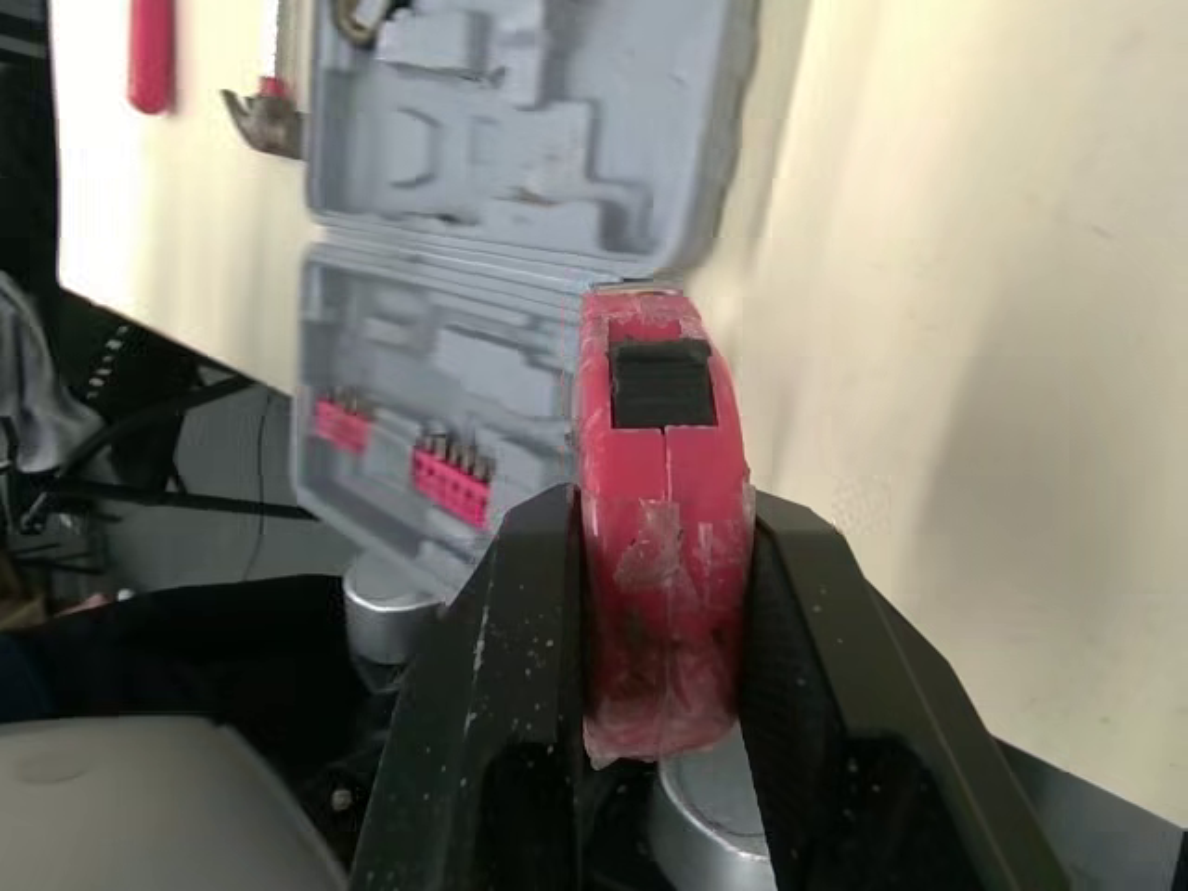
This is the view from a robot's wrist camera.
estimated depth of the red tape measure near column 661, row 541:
7 cm
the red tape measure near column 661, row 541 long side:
6 cm
